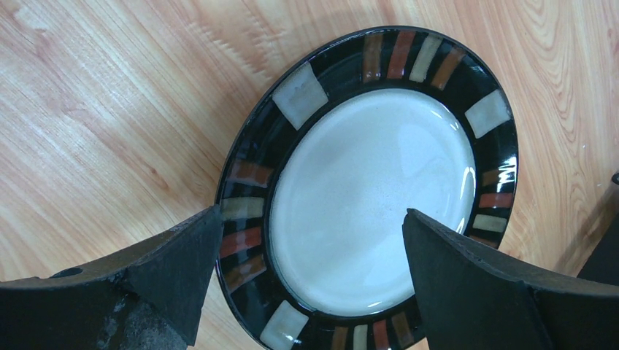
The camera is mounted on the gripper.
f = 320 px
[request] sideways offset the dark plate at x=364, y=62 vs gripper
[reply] From here, 2.8 cm to the right.
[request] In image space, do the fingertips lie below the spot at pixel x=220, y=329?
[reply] No.
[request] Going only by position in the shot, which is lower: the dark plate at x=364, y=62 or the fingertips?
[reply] The fingertips are lower in the shot.
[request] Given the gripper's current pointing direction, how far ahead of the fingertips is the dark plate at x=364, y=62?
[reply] The dark plate at x=364, y=62 is 7.6 cm ahead.
